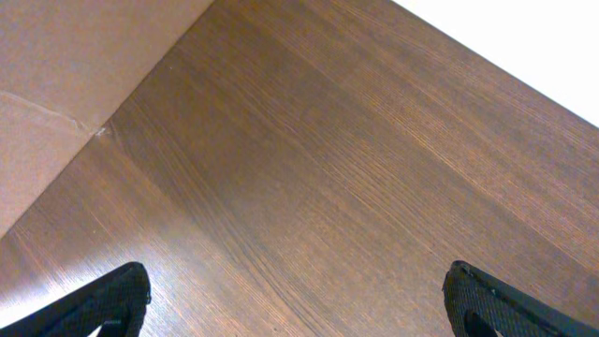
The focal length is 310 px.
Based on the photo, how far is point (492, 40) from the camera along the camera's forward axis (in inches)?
14.89

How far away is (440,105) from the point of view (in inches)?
15.91

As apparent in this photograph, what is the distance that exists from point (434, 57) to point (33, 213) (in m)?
0.640

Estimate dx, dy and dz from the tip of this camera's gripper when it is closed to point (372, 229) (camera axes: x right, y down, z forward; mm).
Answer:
(92, 43, 292)

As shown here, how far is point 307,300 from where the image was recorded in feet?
1.255

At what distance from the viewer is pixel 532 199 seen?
366mm

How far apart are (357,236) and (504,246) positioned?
175 mm

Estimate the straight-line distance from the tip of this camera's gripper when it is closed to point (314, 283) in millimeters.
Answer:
311

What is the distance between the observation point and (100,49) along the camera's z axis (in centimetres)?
39.7

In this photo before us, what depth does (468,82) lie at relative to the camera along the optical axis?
1.326 ft

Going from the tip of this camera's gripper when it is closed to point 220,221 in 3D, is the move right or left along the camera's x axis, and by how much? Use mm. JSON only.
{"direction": "left", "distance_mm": 110}

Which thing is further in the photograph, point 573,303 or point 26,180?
point 26,180

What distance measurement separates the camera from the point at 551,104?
1.257 feet

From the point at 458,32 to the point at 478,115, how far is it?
11.7 centimetres

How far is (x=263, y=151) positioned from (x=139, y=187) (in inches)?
7.61

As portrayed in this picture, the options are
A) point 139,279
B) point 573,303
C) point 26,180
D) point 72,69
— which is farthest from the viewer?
point 26,180

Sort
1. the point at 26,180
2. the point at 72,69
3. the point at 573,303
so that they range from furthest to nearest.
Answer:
the point at 26,180 → the point at 72,69 → the point at 573,303

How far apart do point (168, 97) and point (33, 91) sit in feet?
0.524

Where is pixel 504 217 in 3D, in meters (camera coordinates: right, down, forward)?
(0.248, 0.059, 0.367)

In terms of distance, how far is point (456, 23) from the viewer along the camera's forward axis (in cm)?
39.8

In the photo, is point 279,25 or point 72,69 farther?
point 279,25

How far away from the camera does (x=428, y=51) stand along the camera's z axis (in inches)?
16.55

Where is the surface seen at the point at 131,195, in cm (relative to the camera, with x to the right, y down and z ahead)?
(-25.0, 3.8, 44.7)

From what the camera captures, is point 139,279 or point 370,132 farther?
point 370,132

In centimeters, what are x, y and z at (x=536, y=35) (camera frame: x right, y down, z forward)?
(26.0, -14.8, 33.1)

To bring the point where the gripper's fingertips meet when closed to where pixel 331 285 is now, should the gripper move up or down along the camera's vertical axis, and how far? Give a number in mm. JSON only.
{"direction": "down", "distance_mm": 113}

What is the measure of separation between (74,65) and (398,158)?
1.422ft
